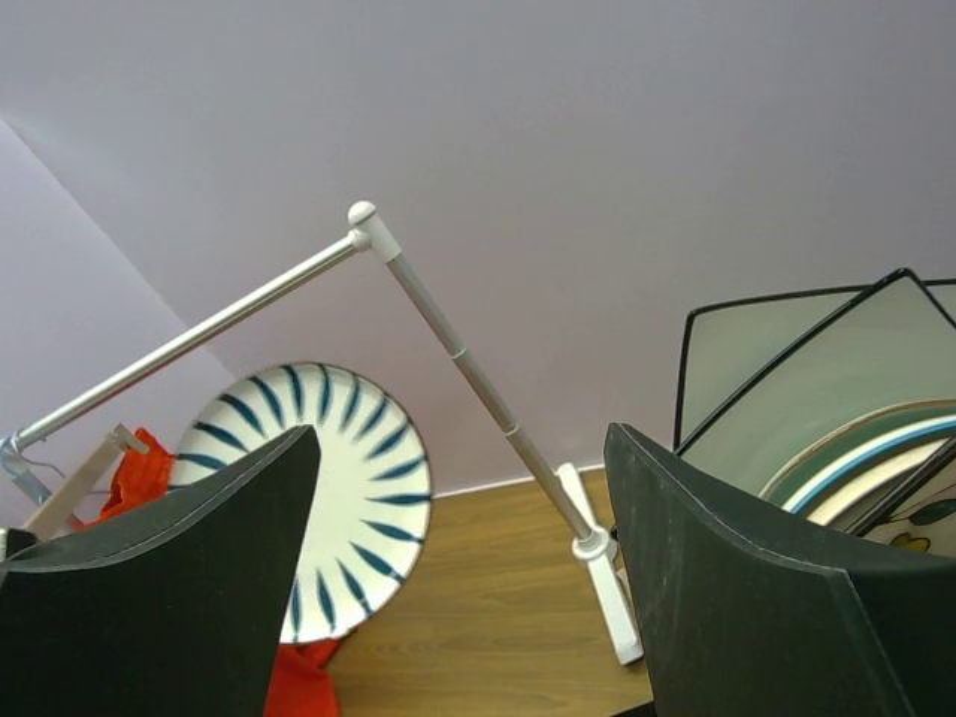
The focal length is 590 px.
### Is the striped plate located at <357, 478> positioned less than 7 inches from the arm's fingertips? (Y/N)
N

